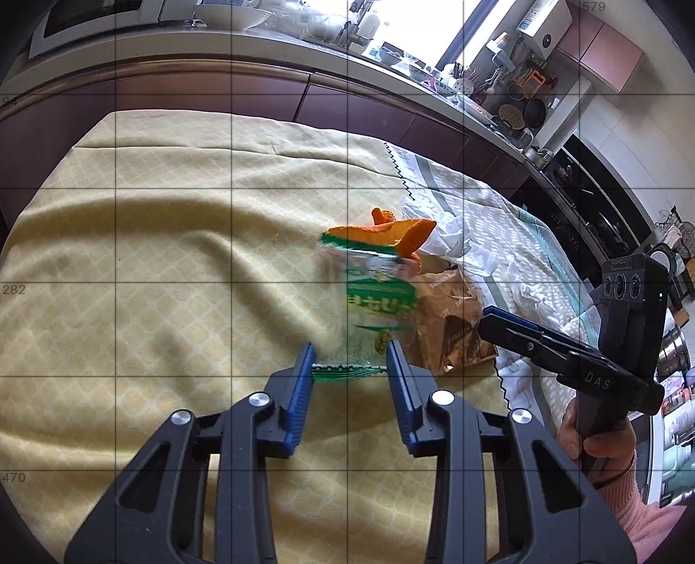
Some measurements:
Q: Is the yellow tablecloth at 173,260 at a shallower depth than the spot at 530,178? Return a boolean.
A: true
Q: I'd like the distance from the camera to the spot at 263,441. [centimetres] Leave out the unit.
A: 6.2
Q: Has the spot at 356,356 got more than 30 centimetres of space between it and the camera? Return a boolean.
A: false
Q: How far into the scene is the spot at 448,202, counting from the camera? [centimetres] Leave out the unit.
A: 32.2
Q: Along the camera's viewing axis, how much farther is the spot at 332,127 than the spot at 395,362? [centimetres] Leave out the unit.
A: 43.4
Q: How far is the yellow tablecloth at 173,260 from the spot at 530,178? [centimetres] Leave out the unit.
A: 164.9
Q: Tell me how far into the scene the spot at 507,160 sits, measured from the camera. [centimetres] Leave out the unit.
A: 110.8
